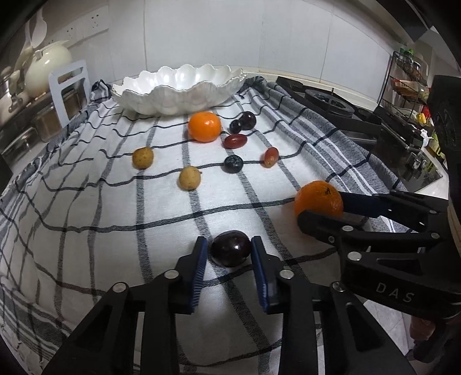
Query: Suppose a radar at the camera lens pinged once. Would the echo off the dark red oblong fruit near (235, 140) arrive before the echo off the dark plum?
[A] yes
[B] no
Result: B
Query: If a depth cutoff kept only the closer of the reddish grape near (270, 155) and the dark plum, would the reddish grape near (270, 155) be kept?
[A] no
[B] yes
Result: A
